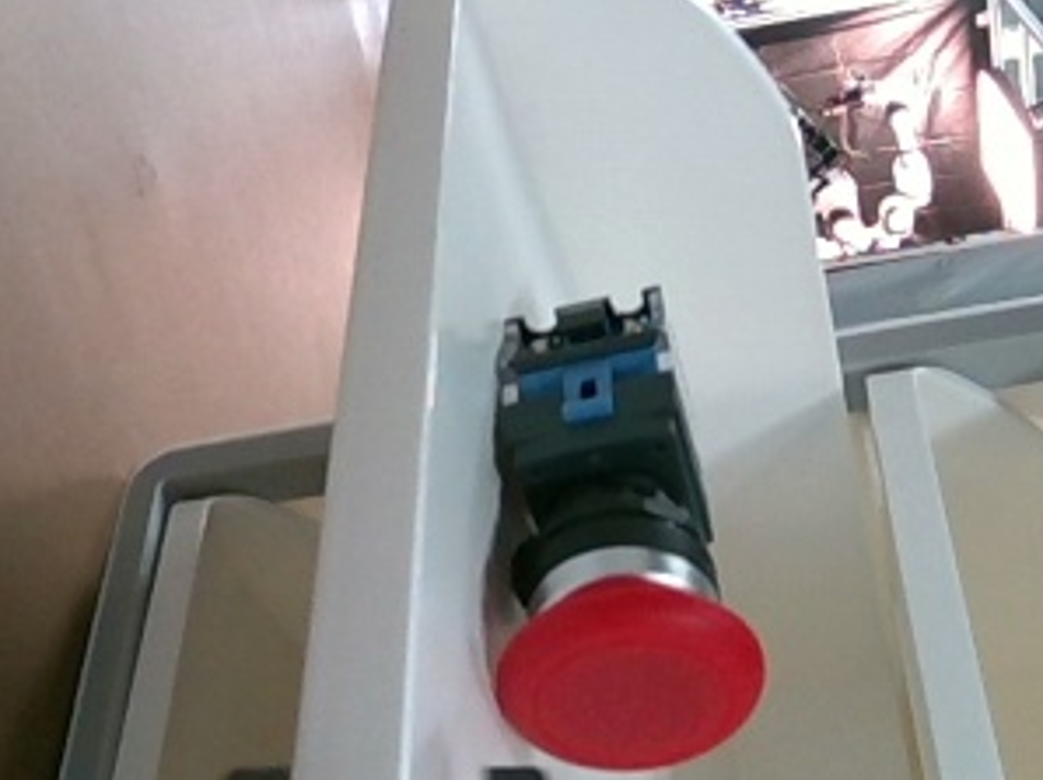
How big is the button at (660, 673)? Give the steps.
True size ≈ 3.9 cm
Edges: (498, 673), (764, 673)
Size in the image = 764 - 498 = 266 px
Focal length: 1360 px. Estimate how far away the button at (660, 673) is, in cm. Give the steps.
Depth = focal length × true size / size in the image = 1360 × 3.9 / 266 = 19.9 cm
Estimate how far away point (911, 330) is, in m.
0.352
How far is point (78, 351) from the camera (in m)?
0.382
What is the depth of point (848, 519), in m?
0.337
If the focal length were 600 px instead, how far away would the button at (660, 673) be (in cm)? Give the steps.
Depth = focal length × true size / size in the image = 600 × 3.9 / 266 = 8.8 cm
